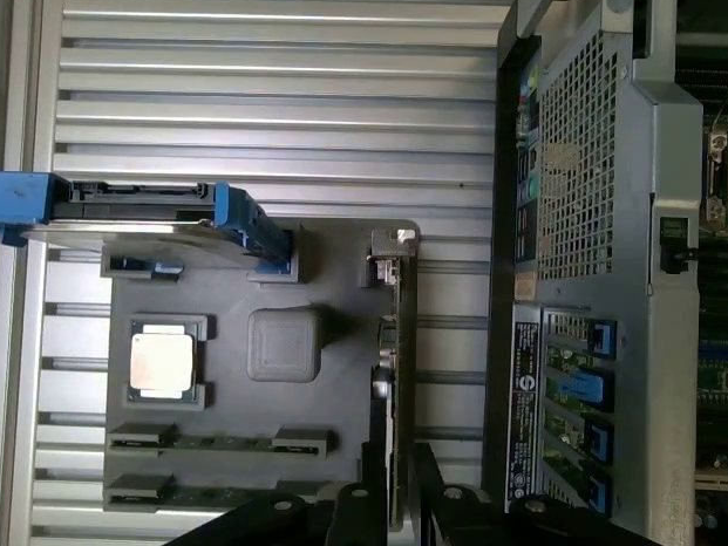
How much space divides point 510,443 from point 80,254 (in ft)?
1.097

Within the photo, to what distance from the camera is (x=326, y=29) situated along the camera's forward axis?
0.345m

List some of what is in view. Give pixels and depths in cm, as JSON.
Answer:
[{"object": "case", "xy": [571, 227], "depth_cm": 22.8}, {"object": "gpu", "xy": [396, 332], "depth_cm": 25.1}, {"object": "holder", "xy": [201, 395], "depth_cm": 31.2}]

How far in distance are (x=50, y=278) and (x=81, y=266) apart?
2.5 centimetres

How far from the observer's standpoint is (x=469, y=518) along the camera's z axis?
92 mm

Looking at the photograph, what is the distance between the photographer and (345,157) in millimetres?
340

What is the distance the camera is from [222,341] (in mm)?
325

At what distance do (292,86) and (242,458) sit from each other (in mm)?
265

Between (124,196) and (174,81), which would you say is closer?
(124,196)

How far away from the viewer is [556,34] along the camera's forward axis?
0.903ft

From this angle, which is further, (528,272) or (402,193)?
(402,193)

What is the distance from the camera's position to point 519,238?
30.8cm

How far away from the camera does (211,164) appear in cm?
34.0

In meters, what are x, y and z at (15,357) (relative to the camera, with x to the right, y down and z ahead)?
(-0.259, 0.063, 0.336)

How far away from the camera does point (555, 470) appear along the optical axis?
28.8cm

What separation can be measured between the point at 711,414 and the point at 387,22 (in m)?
0.354

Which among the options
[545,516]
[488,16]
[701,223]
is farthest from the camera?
[488,16]

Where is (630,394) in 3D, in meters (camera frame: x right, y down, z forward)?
(0.098, 0.045, 0.168)
